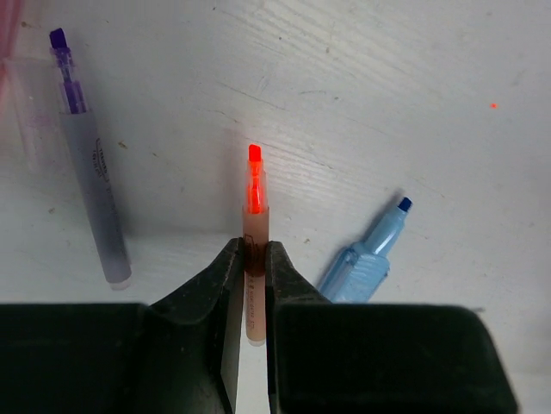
<question>Which lies at a shorter distance from the camera: the surface at x=21, y=103 or the surface at x=386, y=102?</question>
<answer>I'd say the surface at x=21, y=103.</answer>
<question>distance from camera to the surface at x=151, y=168?</question>
<answer>Looks like 13.9 cm.</answer>
<question>Tell me the distance from the viewpoint to the surface at x=80, y=59.</question>
<answer>Somewhere near 11.6 cm.</answer>
